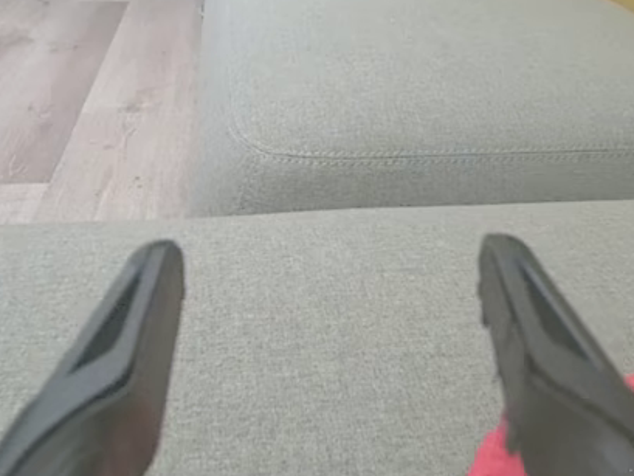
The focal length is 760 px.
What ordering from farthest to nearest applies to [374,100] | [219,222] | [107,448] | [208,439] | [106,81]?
1. [106,81]
2. [374,100]
3. [219,222]
4. [208,439]
5. [107,448]

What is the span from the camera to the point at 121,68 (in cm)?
175.2

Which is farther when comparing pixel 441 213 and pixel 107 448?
pixel 441 213

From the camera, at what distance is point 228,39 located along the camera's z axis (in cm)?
84.3

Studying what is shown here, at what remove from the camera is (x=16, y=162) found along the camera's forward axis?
131.6 cm

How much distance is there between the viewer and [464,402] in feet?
0.947

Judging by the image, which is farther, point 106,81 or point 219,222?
point 106,81

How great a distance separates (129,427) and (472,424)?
0.718 feet

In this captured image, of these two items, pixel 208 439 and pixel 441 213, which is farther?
pixel 441 213

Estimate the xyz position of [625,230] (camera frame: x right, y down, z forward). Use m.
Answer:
(0.173, -0.005, 0.423)

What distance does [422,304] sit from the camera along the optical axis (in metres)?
0.348

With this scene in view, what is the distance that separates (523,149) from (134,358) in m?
0.565

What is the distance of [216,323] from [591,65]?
0.510 meters

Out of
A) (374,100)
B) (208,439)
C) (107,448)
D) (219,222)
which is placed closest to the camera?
(107,448)

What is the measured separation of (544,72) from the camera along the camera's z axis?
68.7cm

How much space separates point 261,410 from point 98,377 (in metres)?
0.213

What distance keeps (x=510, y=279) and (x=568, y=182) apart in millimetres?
548

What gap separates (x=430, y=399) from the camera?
0.290m

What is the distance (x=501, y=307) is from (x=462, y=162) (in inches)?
20.48

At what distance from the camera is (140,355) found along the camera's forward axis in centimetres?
8.5

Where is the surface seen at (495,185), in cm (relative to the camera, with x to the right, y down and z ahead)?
(14.2, -4.3, 60.1)

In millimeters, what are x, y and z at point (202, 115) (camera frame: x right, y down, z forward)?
(-113, -122, 748)

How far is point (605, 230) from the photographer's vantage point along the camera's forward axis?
1.388ft
